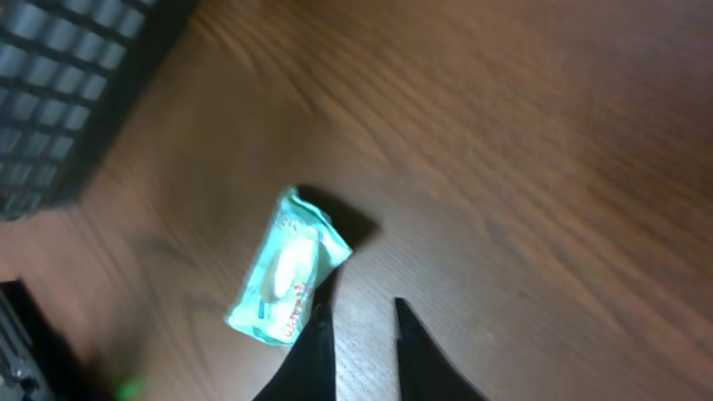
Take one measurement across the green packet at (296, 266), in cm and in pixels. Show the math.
Physical span ≈ 11.6 cm
Opposite edges: (263, 341), (321, 211)
Apparent span = √((321 - 263)² + (341 - 211)²) = 142 px
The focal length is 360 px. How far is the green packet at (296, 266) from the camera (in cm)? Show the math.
Depth = focal length × physical span / apparent span = 360 × 11.6 / 142 = 29.4 cm
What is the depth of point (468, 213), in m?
0.26
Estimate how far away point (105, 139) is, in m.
0.40
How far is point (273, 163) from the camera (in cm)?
32.3
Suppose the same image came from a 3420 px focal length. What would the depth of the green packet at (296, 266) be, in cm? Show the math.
Depth = focal length × physical span / apparent span = 3420 × 11.6 / 142 = 279.4 cm
